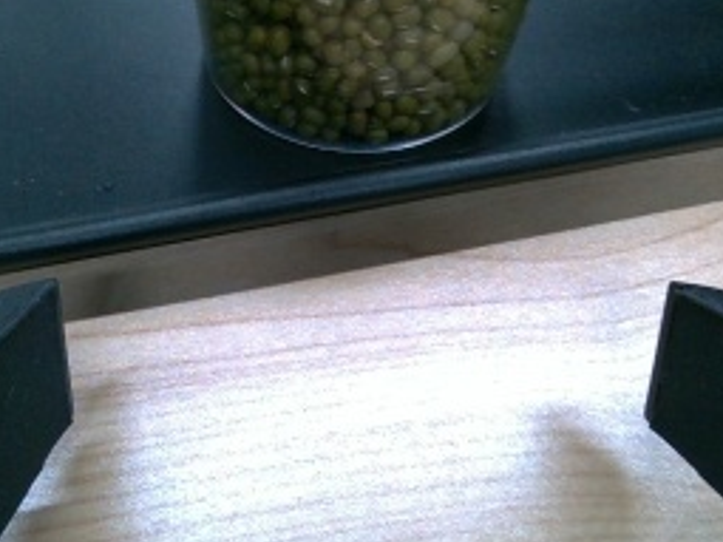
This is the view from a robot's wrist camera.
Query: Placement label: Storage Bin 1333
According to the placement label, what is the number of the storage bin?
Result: The storage bin number is 1333.
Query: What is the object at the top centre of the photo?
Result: It is a clear container filled with small, round, green items that resemble beans.
Query: Report the depth value at the spot at column 446, row 24. Answer in inches. Digits only.
Result: 4
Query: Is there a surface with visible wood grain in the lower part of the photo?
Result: Yes, a pale surface with visible wood grain fills much of the lower part of the photo.
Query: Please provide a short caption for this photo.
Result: Clear container on a dark surface above pale wood
Query: Looking at this photo, what's the depth of the point at column 55, row 134? Answer in inches. Digits only.
Result: 5
